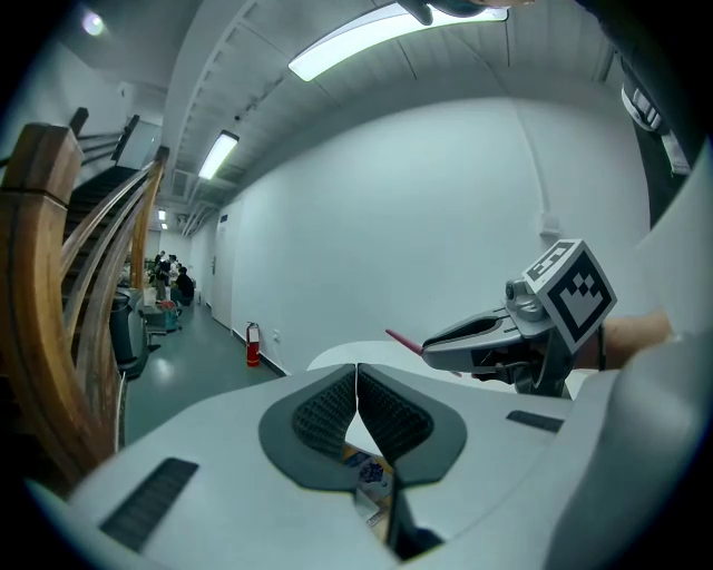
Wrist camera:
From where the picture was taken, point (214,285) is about 2.7 m away.
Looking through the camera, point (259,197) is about 1.8 m away.
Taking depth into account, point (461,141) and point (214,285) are 3.9 m apart.
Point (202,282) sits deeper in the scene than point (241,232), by 1.3 m.
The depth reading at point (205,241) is 3.4 m.
